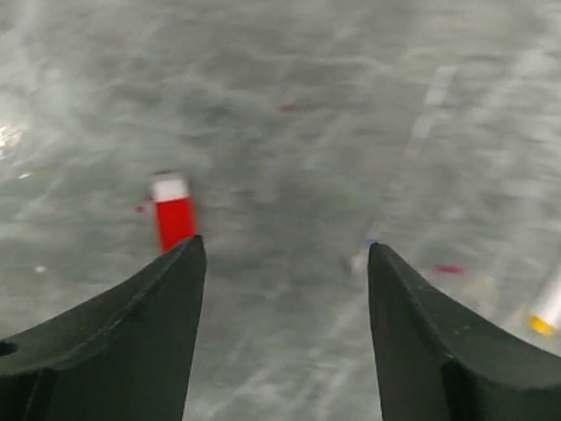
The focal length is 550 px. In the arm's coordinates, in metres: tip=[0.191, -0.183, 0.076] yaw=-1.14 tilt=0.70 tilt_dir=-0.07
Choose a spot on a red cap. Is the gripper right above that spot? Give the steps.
Red cap: at (174, 217)
Where the gripper would land: (226, 185)
Offset right in the image ≈ -0.022 m
Offset up in the image ≈ -0.007 m
Image right, in the arm's axes = (cos(yaw), sin(yaw)) = (cos(-1.14), sin(-1.14)) = (0.418, -0.909)
Image up, in the arm's axes = (-sin(yaw), cos(yaw)) = (0.909, 0.418)
Move = offset right × image right + offset up × image up = -0.022 × (0.418, -0.909) + (-0.007) × (0.909, 0.418) = (-0.016, 0.017) m
New position = tip + move = (0.191, -0.183) + (-0.016, 0.017) = (0.175, -0.166) m
Length of the move = √((-0.016)² + 0.017²) = 0.023 m
Lined up (within 0.02 m)? 0.023 ≥ 0.02, so no
